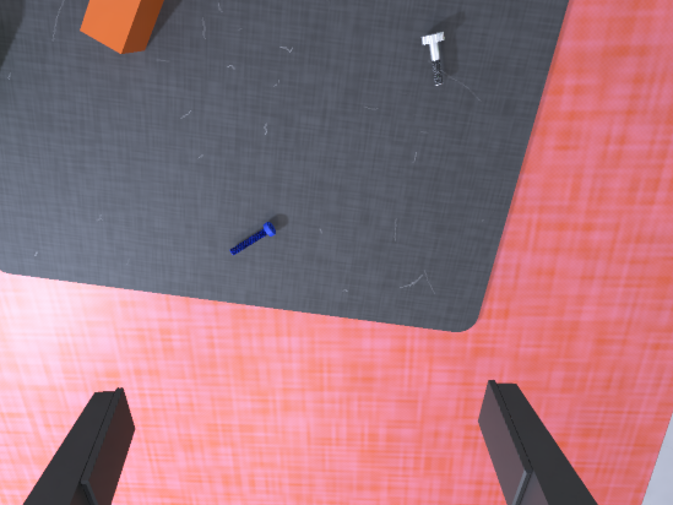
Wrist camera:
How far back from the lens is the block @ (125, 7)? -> About 26.1 centimetres from the camera.
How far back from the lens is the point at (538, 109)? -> About 31.0 centimetres from the camera.
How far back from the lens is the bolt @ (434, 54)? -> About 29.0 centimetres from the camera.
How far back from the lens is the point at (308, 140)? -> About 31.9 centimetres from the camera.
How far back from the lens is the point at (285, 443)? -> About 42.0 centimetres from the camera.
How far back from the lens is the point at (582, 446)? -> About 41.1 centimetres from the camera.
